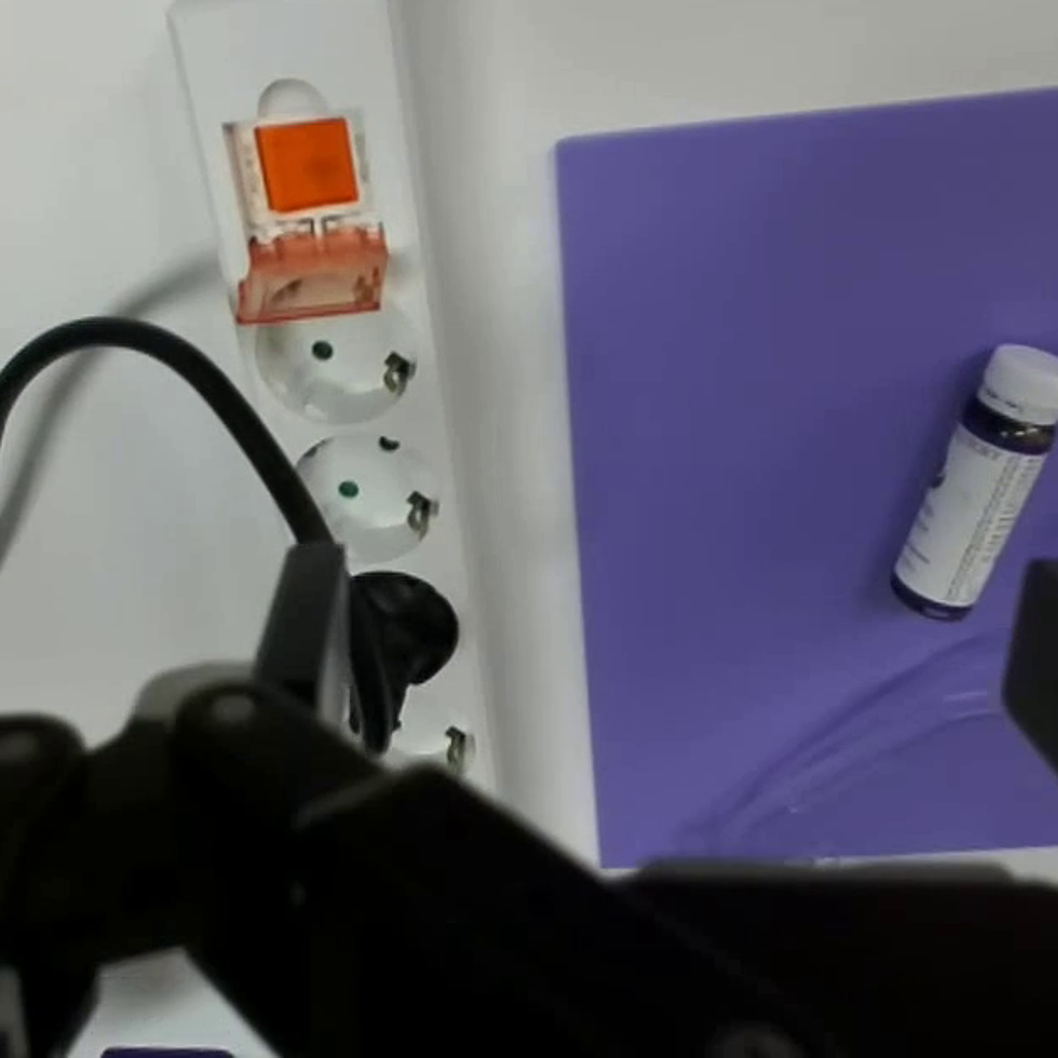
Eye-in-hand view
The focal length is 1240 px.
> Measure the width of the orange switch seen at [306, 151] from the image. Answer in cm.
That'd be about 2 centimeters.
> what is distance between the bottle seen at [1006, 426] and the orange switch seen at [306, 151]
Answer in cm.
The distance is about 20 centimeters.
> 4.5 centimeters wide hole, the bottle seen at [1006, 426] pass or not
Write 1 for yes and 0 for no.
1
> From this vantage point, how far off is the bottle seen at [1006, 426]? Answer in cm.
Estimated at 34 centimeters.
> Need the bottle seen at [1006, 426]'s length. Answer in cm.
I make the bottle seen at [1006, 426] about 8 centimeters.
